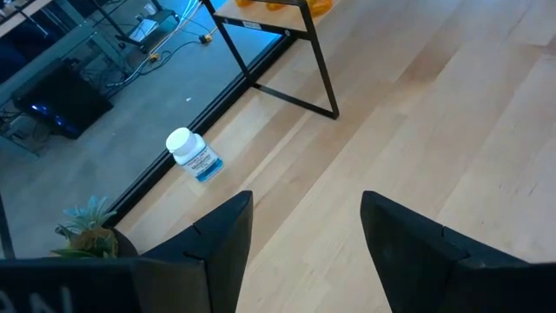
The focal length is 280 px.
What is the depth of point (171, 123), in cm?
208.5
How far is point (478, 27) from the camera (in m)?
0.423
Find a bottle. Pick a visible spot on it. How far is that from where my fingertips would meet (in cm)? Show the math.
Where the fingertips would meet: at (306, 208), depth: about 11.0 cm
Bottle: at (195, 156), depth: about 40.7 cm
Ahead = object depth - fingertip depth = 40.7 - 11.0 = 29.7 cm
Right of the fingertips: about -13.3 cm
Down from the fingertips: about -2.2 cm
Distance = sqrt(ahead^2 + right^2 + down^2) = sqrt(29.7^2 + (-13.3)^2 + (-2.2)^2) = 32.6 cm
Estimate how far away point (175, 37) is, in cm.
290.5
